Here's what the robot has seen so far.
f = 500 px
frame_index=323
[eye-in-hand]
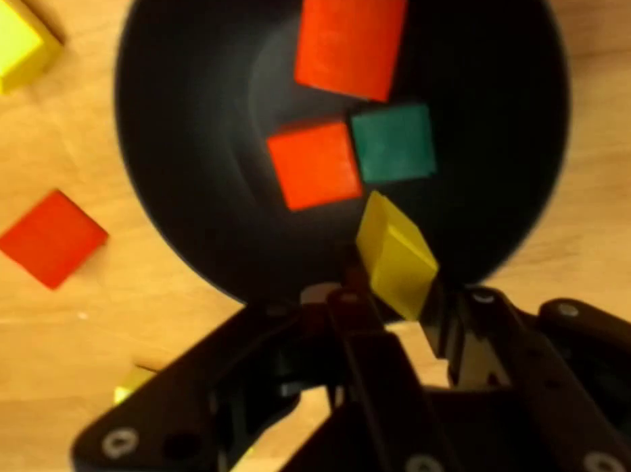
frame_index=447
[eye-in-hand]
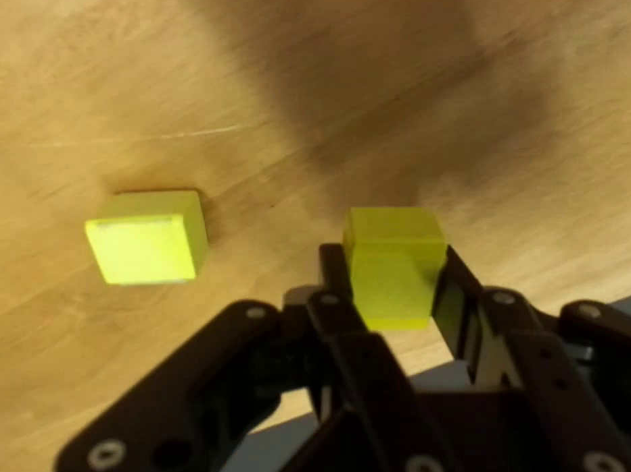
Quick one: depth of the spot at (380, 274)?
About 0.152 metres

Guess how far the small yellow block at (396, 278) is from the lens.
About 0.152 metres

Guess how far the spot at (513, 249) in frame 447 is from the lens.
About 0.216 metres

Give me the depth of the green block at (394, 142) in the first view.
About 0.222 metres

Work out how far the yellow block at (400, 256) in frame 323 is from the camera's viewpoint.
About 0.152 metres

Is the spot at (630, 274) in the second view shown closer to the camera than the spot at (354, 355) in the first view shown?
No

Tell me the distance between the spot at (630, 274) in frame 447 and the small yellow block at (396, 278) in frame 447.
About 0.140 metres

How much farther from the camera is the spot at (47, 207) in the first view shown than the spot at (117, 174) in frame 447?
0.094 metres

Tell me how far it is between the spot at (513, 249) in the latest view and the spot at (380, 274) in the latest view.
About 0.092 metres

